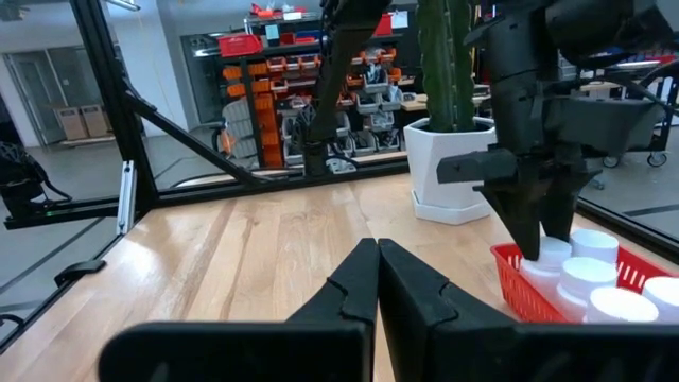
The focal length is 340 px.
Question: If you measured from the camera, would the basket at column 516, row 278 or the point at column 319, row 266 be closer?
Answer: The basket at column 516, row 278 is closest.

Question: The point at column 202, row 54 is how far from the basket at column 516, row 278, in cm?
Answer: roughly 493.3cm

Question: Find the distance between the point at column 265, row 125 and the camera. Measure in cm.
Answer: The point at column 265, row 125 sits about 277.2cm away.

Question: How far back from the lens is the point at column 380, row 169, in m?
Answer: 0.752m, roughly.

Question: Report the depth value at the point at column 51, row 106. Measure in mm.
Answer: The depth is 4554mm.

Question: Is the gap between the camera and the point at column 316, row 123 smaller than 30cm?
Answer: no

